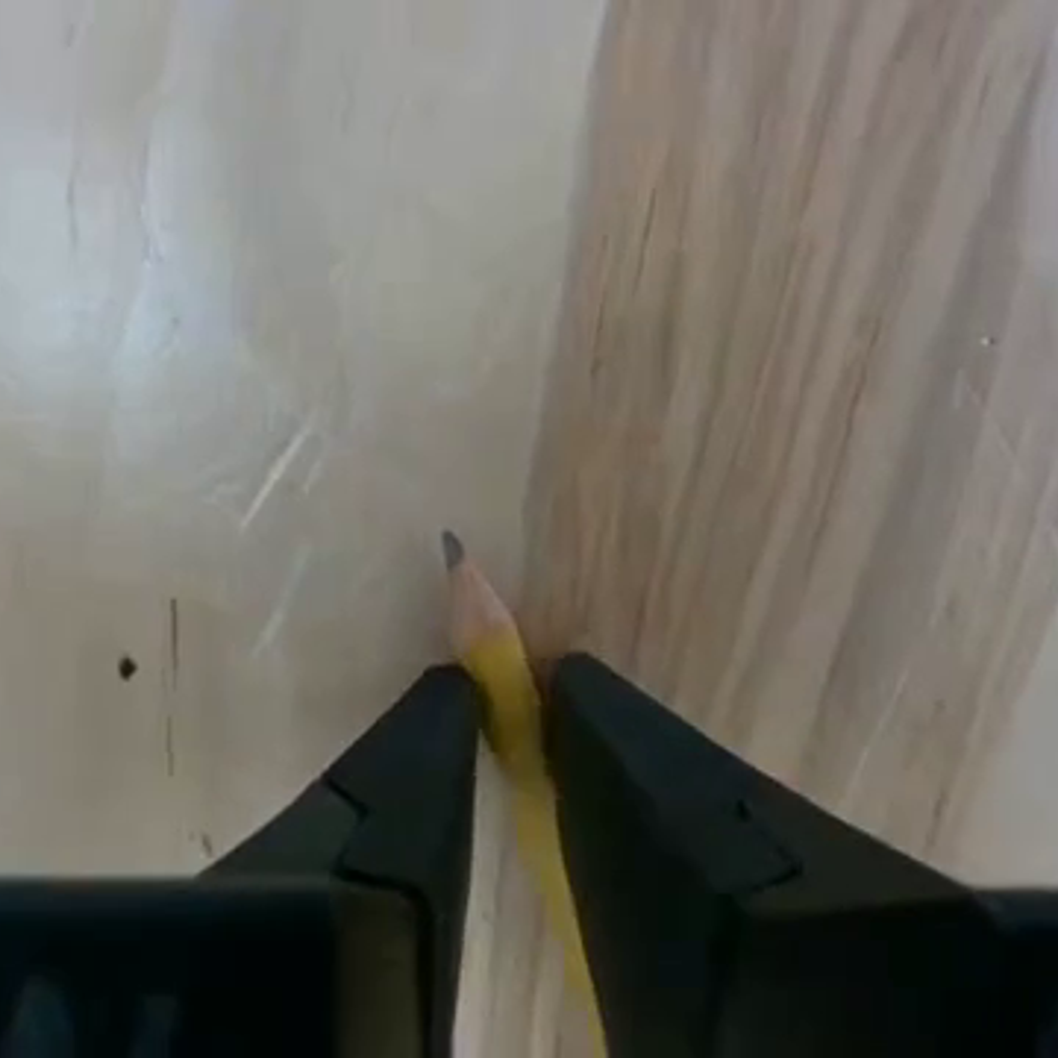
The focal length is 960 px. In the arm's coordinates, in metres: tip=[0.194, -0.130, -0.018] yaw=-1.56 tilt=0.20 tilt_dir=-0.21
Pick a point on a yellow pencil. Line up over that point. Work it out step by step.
Yellow pencil: at (483, 636)
Spot straight below the gripper: (517, 704)
Gap right in the image ≈ -0.005 m
Gap up in the image ≈ 0.010 m
Image right, in the arm's axes = (cos(yaw), sin(yaw)) = (cos(-1.56), sin(-1.56)) = (0.011, -1.000)
Image up, in the arm's axes = (-sin(yaw), cos(yaw)) = (1.000, 0.011)
Move = gap right × image right + gap up × image up = -0.005 × (0.011, -1.000) + 0.010 × (1.000, 0.011) = (0.010, 0.005) m
New position = tip + move = (0.194, -0.130) + (0.010, 0.005) = (0.204, -0.125) m
Distance to move = √(0.010² + 0.005²) = 0.011 m
Lined up before moving (within 0.02 m)? 0.011 < 0.02, so yes
